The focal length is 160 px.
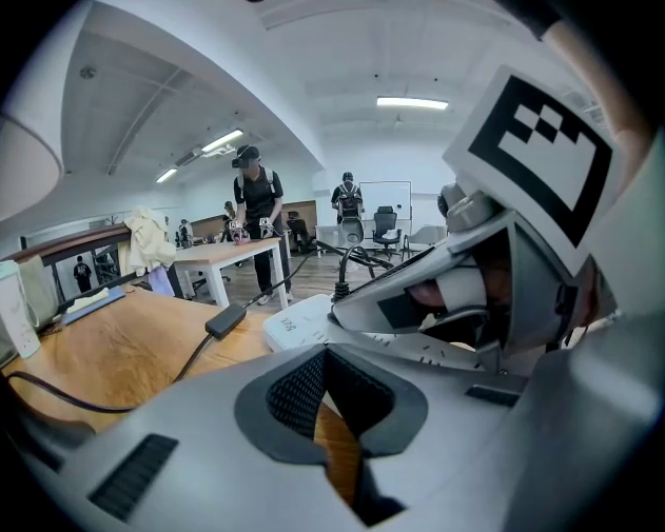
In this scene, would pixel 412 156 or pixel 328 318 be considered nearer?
pixel 328 318

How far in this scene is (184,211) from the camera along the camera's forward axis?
13.272 ft

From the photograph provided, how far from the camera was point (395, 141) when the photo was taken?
2.873 m

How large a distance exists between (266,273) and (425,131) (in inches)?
172.52

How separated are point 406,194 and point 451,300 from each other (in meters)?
3.900

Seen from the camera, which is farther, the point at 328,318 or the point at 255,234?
the point at 255,234

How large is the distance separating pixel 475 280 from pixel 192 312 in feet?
1.118

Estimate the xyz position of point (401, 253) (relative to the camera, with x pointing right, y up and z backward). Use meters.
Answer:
(1.494, 0.275, -3.308)

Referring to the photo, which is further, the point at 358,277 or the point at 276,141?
the point at 276,141

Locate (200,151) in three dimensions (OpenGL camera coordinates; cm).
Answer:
(-284.4, 250.4, -236.4)

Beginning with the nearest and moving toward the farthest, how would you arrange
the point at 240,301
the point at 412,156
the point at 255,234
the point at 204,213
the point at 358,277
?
the point at 255,234 → the point at 240,301 → the point at 358,277 → the point at 412,156 → the point at 204,213

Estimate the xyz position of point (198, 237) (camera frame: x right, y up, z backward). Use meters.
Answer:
(-4.434, 0.946, -4.284)

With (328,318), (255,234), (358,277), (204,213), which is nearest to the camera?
(328,318)

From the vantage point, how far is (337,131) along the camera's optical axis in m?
2.952

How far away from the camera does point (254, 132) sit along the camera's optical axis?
8.429ft

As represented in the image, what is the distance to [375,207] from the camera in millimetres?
3417

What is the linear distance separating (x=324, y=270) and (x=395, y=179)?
8.501 ft

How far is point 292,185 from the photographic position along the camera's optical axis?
357.2 cm

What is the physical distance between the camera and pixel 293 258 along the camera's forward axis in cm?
358.3

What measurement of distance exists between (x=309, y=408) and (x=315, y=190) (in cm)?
391.5

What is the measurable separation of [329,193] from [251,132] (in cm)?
223.9

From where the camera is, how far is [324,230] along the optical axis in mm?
3681

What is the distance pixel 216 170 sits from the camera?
3508 mm
